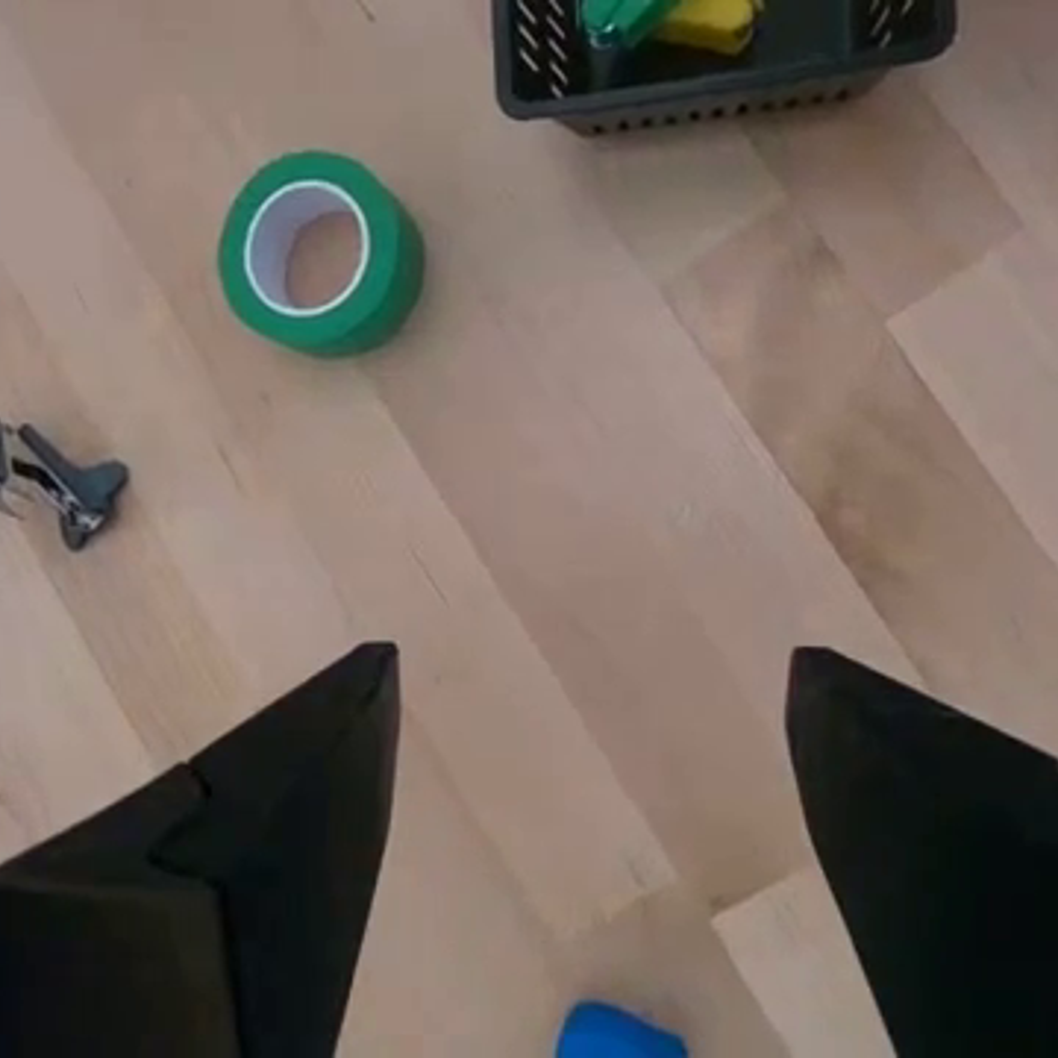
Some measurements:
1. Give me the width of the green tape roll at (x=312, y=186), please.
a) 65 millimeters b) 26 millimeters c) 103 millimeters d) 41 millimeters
a)
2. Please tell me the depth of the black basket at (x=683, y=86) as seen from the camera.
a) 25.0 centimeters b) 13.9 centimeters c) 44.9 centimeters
a)
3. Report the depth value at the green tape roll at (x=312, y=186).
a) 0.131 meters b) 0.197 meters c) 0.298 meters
c)
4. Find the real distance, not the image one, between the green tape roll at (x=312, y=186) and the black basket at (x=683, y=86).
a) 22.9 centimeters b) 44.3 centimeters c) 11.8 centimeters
c)
